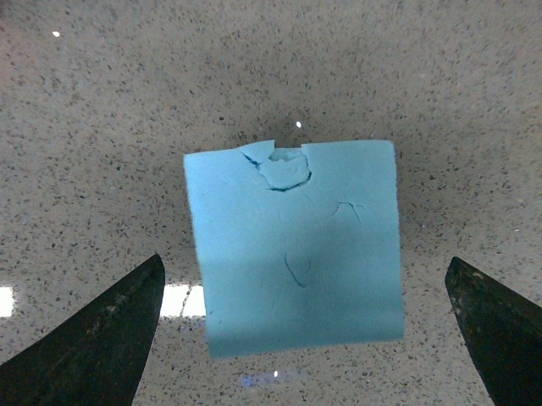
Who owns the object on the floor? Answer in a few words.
Can't tell from the photo.
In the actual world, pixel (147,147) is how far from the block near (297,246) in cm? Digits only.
15.2
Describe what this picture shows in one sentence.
A light blue, roughly square block with a chipped edge and some cracks lies on a speckled grey surface, with two dark gripper fingers on either side of it.
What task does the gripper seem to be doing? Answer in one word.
Grasping
